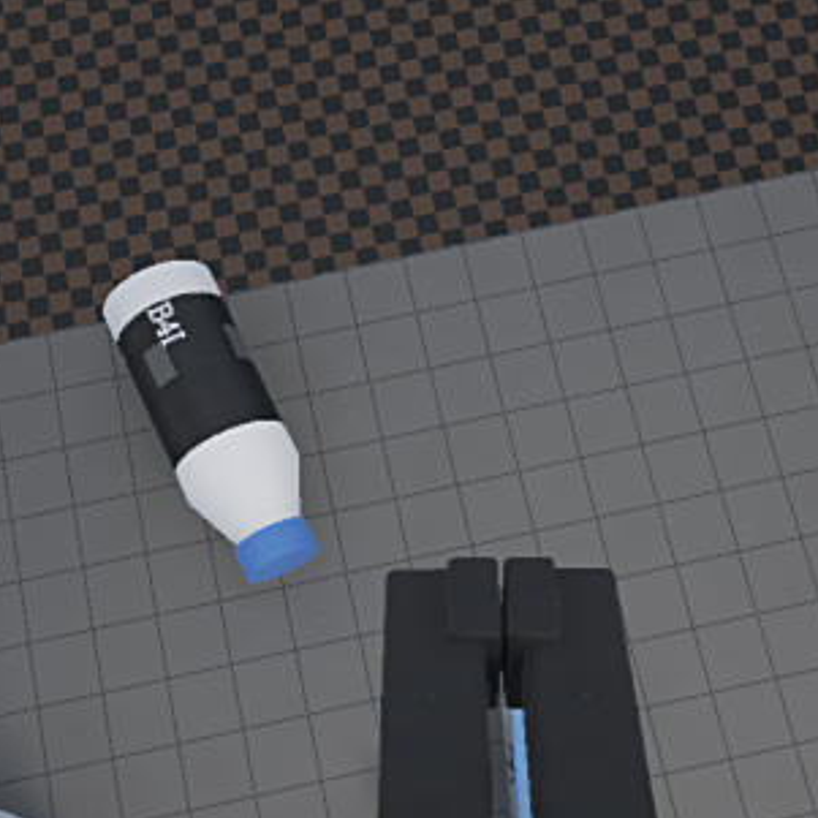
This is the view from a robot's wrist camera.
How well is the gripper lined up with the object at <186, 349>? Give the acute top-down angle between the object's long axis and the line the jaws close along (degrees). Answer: approximately 64 degrees
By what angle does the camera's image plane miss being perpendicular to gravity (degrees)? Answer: approximately 19 degrees
